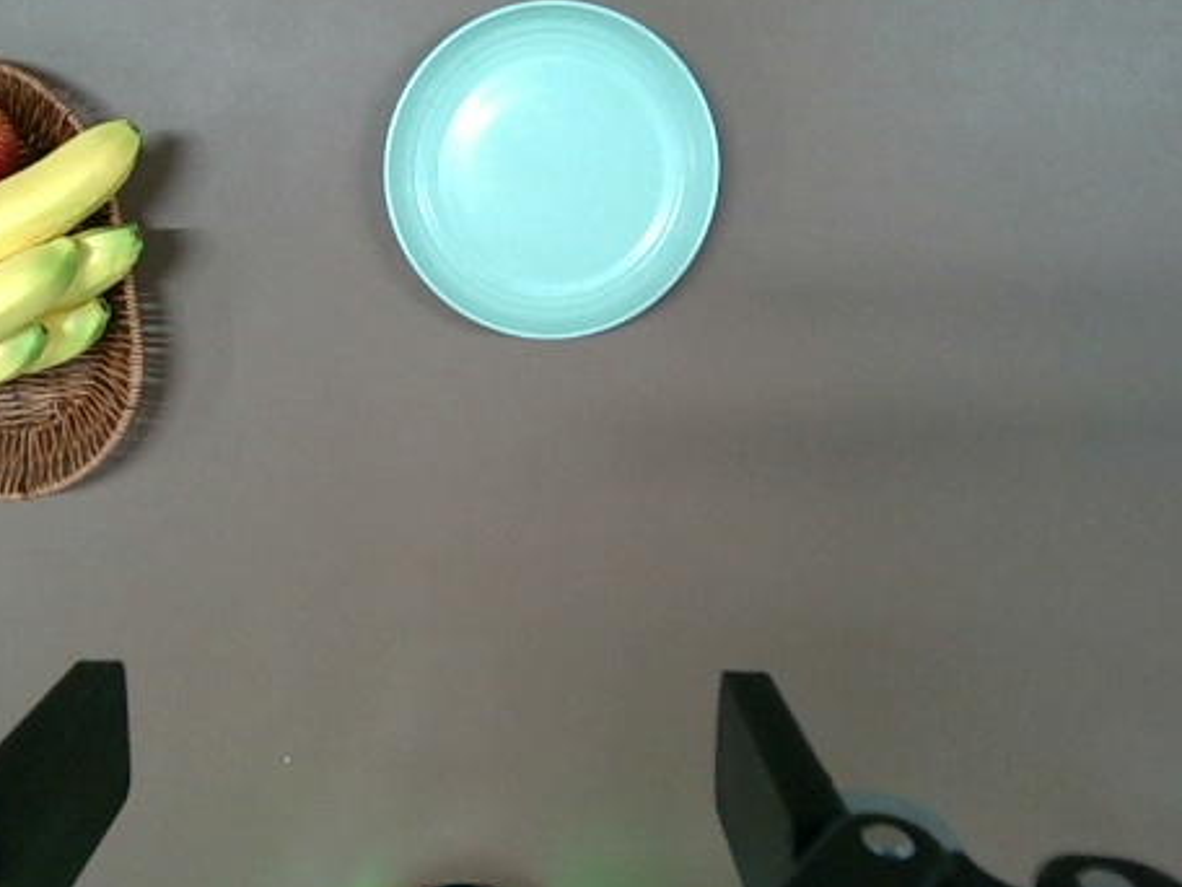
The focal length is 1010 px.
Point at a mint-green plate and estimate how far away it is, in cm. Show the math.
Position in the image: (550, 169)
Opposite edges: (552, 1), (552, 338)
Span in pixels = 338 - 1 = 337 px
Actual span ~ 19.8 cm
Depth = focal length * actual span / span in pixels = 1010 * 19.8 / 337 = 59.3 cm
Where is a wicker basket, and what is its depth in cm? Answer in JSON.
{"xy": [22, 439], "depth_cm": 65.5}
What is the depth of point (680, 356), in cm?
64.0
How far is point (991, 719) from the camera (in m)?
0.684
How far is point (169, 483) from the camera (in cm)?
66.8
